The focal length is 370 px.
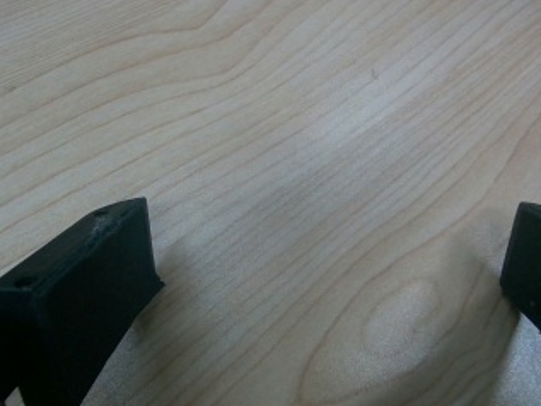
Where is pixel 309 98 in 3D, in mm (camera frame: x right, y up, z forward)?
(13, 35, 122)

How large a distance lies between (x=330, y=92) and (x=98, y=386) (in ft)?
0.347

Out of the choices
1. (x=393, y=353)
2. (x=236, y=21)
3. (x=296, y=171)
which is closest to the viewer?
(x=393, y=353)

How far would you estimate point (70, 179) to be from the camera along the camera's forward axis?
114 mm

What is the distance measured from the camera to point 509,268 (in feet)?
0.282

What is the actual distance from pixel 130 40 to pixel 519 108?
13.7cm

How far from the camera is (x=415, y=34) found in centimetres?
13.2

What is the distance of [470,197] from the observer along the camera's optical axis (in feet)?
0.341

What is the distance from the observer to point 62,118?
0.124m

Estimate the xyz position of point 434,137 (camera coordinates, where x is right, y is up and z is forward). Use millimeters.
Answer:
(52, 21, 113)

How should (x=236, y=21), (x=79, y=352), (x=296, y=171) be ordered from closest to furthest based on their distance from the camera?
(x=79, y=352)
(x=296, y=171)
(x=236, y=21)

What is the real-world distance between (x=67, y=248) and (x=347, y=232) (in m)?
0.067

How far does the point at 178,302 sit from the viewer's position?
0.096m

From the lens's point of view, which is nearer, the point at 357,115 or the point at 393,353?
the point at 393,353

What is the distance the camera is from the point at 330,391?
85mm

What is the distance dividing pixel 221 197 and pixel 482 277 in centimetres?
7.5

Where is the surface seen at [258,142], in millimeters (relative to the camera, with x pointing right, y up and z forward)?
(-3, 19, 116)

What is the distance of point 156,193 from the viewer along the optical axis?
0.110m

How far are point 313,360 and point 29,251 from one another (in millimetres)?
81

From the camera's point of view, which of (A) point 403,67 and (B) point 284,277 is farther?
(A) point 403,67

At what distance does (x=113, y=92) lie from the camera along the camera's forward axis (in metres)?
0.127

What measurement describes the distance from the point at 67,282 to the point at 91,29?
11.6 cm
